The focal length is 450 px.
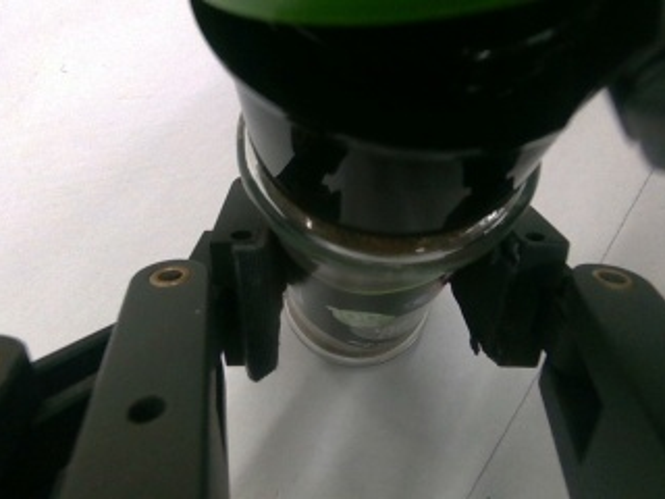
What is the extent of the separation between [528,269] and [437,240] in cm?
1.9

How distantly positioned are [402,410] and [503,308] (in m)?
0.067

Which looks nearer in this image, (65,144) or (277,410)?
(277,410)

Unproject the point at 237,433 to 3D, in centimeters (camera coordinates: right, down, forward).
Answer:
(-2.5, 4.9, 11.9)

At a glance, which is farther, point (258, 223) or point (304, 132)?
point (258, 223)

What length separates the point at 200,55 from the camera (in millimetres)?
174

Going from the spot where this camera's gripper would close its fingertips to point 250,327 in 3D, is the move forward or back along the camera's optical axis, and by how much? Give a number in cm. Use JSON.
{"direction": "back", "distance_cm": 4.1}

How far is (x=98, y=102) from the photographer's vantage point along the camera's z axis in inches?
6.49

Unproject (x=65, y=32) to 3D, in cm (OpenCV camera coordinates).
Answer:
(-10.6, -8.6, 17.9)

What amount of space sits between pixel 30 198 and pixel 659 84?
0.168 meters

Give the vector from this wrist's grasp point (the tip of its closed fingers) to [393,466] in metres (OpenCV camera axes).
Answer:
(0.010, 0.061, 0.008)

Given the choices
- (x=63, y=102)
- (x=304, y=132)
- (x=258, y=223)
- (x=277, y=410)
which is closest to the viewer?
(x=304, y=132)

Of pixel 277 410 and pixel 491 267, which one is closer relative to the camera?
pixel 491 267

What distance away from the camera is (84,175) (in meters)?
0.152

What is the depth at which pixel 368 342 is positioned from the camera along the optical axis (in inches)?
3.80

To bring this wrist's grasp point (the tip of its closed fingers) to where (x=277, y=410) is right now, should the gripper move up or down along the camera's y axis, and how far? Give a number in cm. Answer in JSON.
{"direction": "down", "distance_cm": 4.8}

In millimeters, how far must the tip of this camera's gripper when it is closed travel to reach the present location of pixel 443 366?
49

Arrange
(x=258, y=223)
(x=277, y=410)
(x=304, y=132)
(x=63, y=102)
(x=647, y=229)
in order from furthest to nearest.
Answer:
(x=63, y=102), (x=647, y=229), (x=277, y=410), (x=258, y=223), (x=304, y=132)

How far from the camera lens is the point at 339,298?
0.226 feet

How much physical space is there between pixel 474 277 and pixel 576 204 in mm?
93

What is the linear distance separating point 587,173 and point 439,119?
0.141 m

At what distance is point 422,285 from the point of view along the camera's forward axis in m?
0.064

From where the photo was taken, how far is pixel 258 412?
0.121 m

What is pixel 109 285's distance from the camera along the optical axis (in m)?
0.137

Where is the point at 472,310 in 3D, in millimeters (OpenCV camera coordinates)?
(24, 11, 77)

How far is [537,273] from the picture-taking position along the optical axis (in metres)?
0.063
